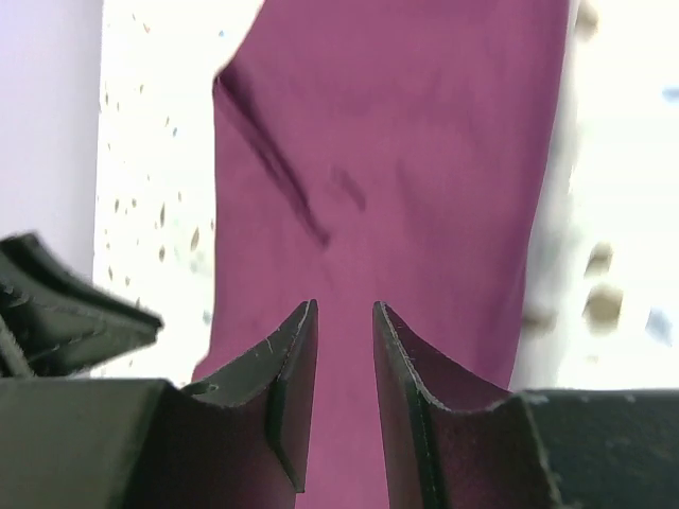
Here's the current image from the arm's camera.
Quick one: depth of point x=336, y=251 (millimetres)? ~270 mm
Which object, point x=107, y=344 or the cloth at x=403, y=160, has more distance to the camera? Point x=107, y=344
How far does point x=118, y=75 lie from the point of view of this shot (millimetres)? ~504 mm
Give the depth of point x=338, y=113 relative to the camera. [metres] ~0.266 m
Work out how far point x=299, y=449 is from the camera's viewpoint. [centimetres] ~8.1 cm
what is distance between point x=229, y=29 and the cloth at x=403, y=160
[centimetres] ~21.6 cm
